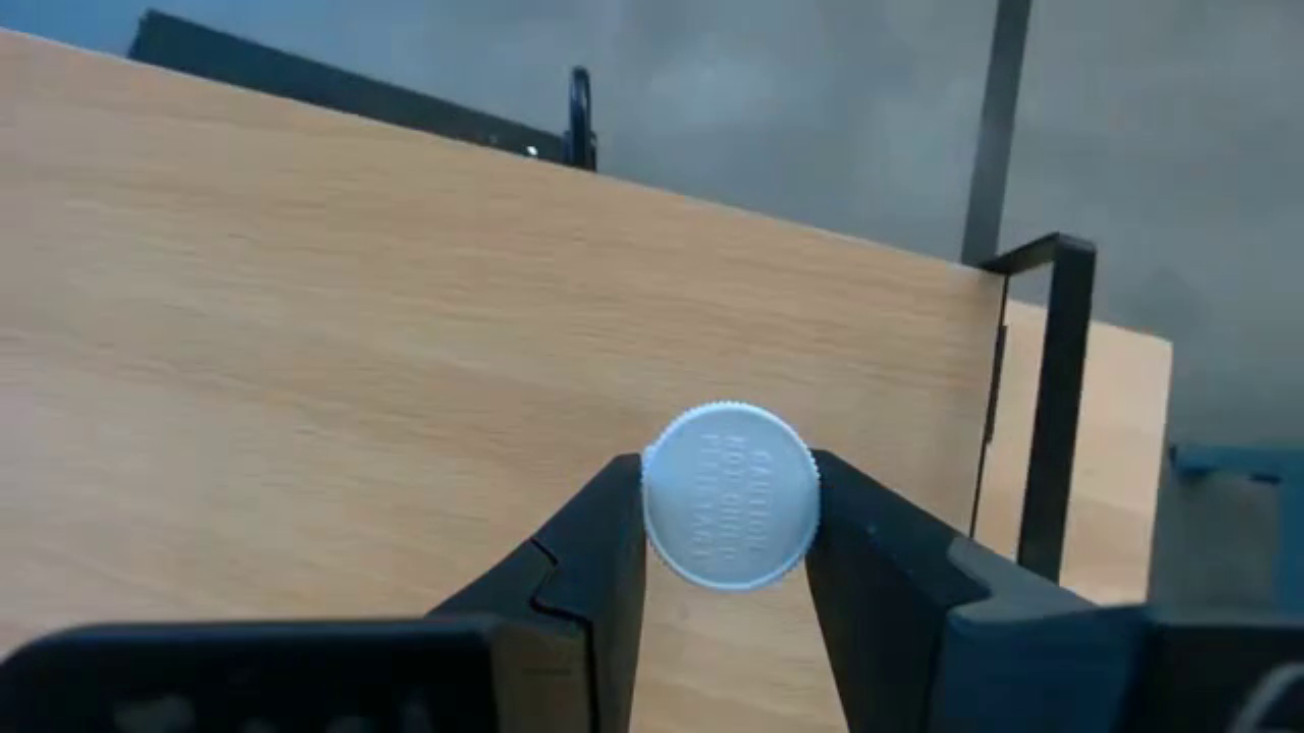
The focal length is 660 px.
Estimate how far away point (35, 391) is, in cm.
16.1
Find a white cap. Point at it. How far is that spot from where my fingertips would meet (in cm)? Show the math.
Where the fingertips would meet: at (728, 480), depth ≈ 10.9 cm
White cap: at (730, 475), depth ≈ 9.5 cm
Forward = object depth - fingertip depth = 9.5 - 10.9 = -1.4 cm
Right of the fingertips ≈ -0.1 cm
Down from the fingertips ≈ -0.3 cm
Distance = √(forward² + right² + down²) = √((-1.4)² + (-0.1)² + (-0.3)²) = 1.4 cm
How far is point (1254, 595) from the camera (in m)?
1.245
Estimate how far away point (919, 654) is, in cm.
6.5
